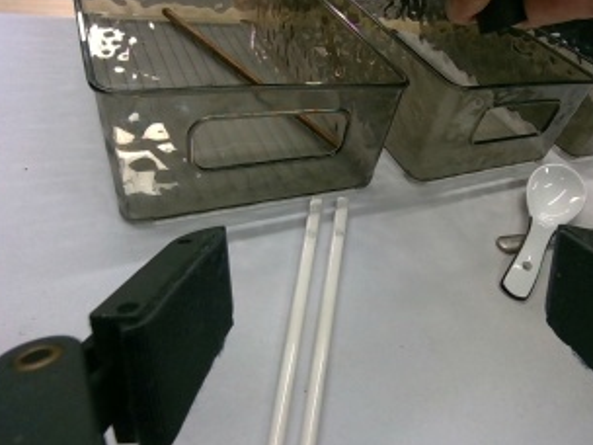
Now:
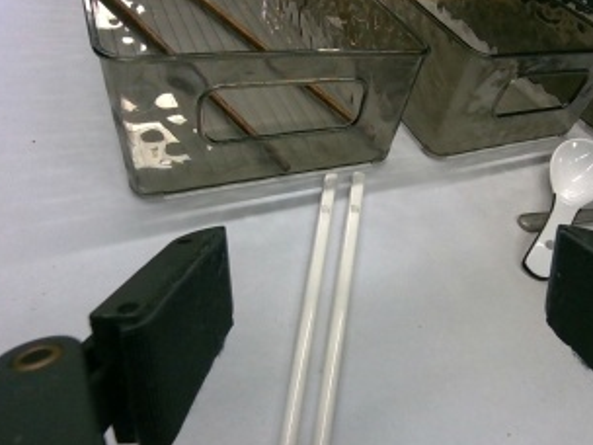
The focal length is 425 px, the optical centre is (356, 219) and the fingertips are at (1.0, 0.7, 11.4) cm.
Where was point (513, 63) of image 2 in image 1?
[489, 93]
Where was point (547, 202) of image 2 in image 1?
[523, 224]
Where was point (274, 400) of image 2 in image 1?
[260, 420]
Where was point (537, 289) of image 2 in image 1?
[514, 309]
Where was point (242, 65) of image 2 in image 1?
[231, 97]
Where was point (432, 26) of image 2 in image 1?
[410, 59]
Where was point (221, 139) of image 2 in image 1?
[210, 166]
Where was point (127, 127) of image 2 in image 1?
[119, 156]
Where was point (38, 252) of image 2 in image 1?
[28, 278]
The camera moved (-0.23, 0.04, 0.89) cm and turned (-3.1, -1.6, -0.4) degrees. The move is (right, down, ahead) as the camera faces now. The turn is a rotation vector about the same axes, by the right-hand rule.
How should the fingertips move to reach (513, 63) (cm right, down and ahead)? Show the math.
In image 1: (489, 93)
Lens distortion: small
Without the rotation = (489, 93) rotated by (3.1, 1.6, 0.4) degrees = (506, 67)
Parallax in x = 506 - 513 = -7 px, too small to triangulate
Estimated depth ≈ 24.7 cm
Right of the camera = (x - centre x) * depth / focal length = (513 - 356) * 24.7 / 425 = 9.1 cm
Down from the camera = (y - centre y) * depth / focal length = (63 - 219) * 24.7 / 425 = -9.1 cm
Offset = (right, down, depth) - fingertips = (9.1, -9.1, 24.7) - (1.0, 0.7, 11.4) = (8.1, -9.8, 13.3) cm
Would the fingertips close on that exact spot? no
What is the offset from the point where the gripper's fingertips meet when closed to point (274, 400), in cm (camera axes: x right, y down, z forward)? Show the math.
In image 1: (260, 420)
Lens distortion: small
Without the rotation = (260, 420) rotated by (3.1, 1.6, 0.4) degrees = (273, 391)
Parallax in y = 391 - 400 = -9 px, too small to triangulate
Estimated depth ≈ 16.0 cm
Right of the camera = (x - centre x) * depth / focal length = (274 - 356) * 16.0 / 425 = -3.1 cm
Down from the camera = (y - centre y) * depth / focal length = (400 - 219) * 16.0 / 425 = 6.8 cm
Offset = (right, down, depth) - fingertips = (-3.1, 6.8, 16.0) - (1.0, 0.7, 11.4) = (-4.1, 6.1, 4.6) cm
Would the fingertips close on that exact spot? no
